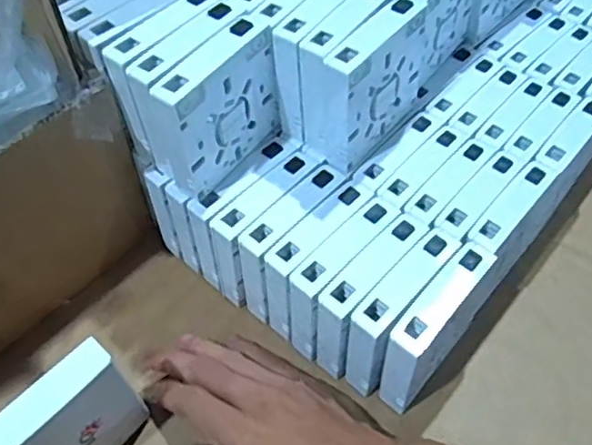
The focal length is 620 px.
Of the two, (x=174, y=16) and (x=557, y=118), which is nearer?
(x=174, y=16)

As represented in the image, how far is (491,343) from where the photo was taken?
43.4 centimetres

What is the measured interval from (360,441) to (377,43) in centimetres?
23.0

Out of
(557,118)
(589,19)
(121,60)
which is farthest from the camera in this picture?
(589,19)

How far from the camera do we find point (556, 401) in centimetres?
41.0

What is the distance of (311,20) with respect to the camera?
0.376m

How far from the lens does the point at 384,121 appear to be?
16.67 inches

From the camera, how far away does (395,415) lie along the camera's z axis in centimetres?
40.5

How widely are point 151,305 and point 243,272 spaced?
84 mm

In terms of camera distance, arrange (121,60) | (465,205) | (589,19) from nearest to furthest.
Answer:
(121,60) → (465,205) → (589,19)

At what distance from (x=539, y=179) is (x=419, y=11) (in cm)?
13.6

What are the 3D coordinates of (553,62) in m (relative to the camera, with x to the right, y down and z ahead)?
(0.203, -0.126, 0.475)

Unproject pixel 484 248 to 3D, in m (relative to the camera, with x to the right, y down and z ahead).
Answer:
(0.116, 0.016, 0.377)

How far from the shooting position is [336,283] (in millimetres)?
365

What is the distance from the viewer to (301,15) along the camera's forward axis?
0.380 meters

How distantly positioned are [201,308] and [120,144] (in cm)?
12.9

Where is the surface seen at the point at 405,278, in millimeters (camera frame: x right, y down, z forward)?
(64, 33, 364)

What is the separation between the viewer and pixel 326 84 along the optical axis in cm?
37.1

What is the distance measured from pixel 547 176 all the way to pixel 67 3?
0.332 metres

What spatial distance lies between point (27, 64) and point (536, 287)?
372 millimetres

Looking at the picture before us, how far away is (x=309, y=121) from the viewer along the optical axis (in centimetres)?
41.2

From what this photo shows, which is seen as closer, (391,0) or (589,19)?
(391,0)

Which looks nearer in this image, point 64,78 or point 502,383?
point 64,78
